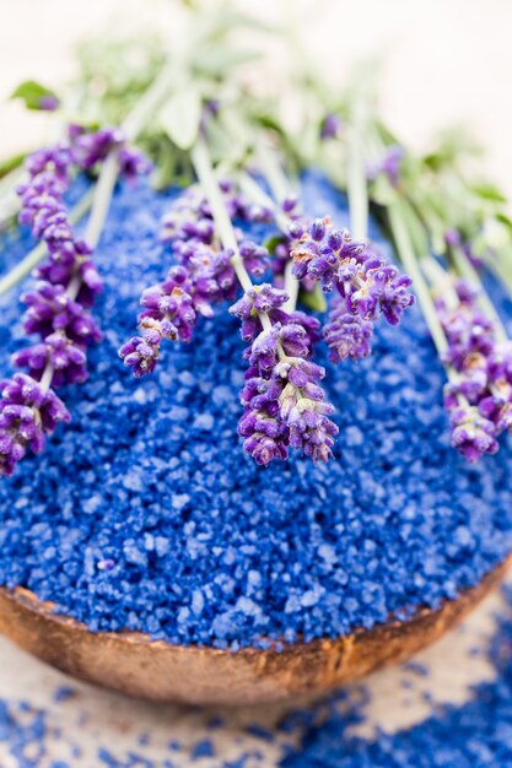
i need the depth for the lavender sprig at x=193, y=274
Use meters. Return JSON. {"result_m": 0.348}
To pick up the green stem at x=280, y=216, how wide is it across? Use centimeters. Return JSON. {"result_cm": 0.3}
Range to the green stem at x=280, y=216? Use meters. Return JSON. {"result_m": 0.371}
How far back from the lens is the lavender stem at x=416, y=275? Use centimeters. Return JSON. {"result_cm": 39.3}
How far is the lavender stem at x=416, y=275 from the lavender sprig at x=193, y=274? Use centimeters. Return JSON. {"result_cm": 7.1}
